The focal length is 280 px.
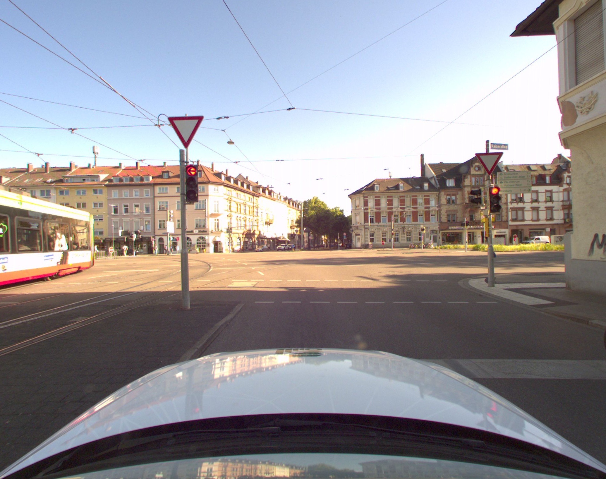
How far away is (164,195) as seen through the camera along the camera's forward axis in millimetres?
57473

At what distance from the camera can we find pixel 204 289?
333 inches

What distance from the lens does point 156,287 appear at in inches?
368

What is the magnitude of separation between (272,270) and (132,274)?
689cm

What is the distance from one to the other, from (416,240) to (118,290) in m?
56.8

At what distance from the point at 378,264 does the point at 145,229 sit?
5494cm

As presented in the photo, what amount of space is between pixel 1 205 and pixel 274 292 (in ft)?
29.6

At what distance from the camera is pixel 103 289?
914cm

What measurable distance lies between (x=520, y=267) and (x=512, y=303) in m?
10.4

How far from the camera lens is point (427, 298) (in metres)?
7.50

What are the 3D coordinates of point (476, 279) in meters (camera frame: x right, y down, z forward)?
(6.36, 1.45, 10.61)

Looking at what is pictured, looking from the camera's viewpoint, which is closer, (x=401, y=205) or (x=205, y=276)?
(x=205, y=276)

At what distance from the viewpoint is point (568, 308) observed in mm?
6108

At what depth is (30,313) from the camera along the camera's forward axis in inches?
234

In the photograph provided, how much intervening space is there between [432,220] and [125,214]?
63521 mm

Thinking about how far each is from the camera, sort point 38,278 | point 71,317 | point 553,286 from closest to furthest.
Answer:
point 71,317
point 553,286
point 38,278

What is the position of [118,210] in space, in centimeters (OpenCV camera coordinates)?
(-3816, -584, 5734)

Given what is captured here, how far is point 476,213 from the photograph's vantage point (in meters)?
57.6

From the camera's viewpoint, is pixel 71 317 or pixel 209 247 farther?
pixel 209 247

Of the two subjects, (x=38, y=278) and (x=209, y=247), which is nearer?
(x=38, y=278)

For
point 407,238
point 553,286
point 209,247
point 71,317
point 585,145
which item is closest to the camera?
point 71,317

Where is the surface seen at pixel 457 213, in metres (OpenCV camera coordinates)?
(31.04, -5.23, 58.26)

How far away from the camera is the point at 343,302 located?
7.07 meters
